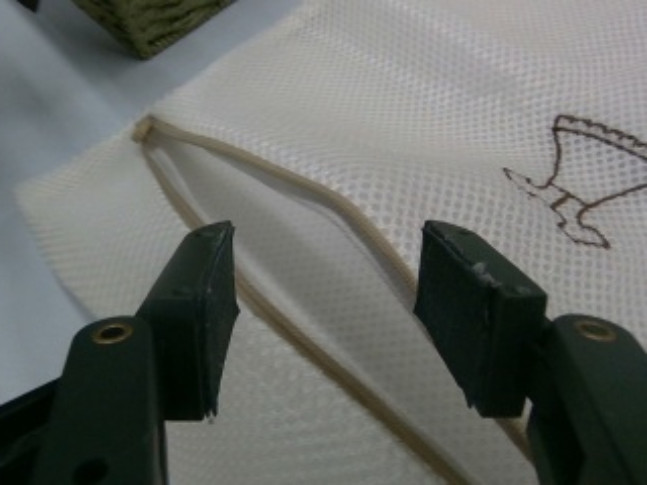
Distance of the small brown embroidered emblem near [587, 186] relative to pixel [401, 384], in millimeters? Approximately 115 mm.
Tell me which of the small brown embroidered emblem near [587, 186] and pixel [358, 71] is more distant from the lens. Pixel [358, 71].
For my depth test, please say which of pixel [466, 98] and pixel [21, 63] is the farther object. Pixel [21, 63].
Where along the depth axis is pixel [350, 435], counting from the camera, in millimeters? Approximately 145 mm.
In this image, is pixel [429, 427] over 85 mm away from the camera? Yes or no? Yes.
